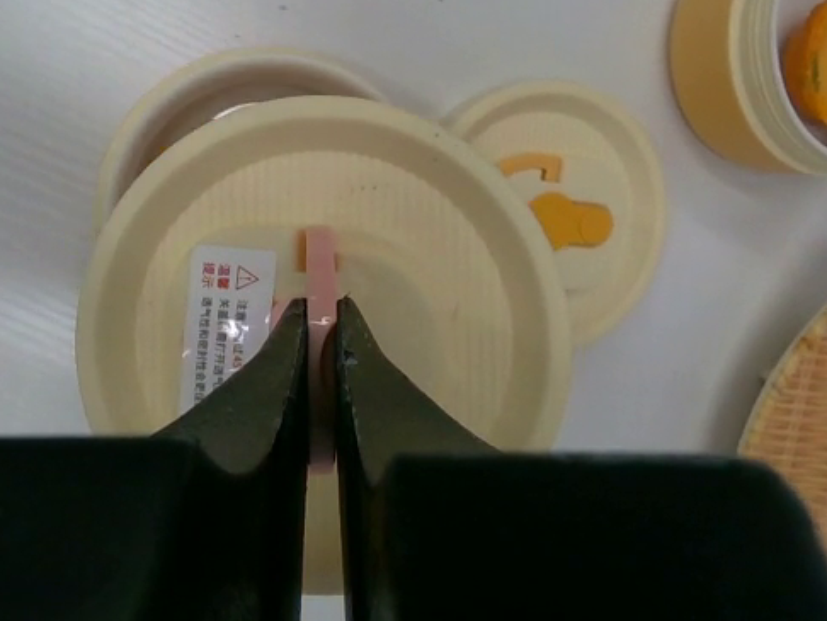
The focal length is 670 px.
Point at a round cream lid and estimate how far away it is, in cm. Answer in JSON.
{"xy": [565, 143], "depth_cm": 27.6}
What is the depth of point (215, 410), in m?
0.09
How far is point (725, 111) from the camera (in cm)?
27.4
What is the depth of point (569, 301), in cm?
28.1
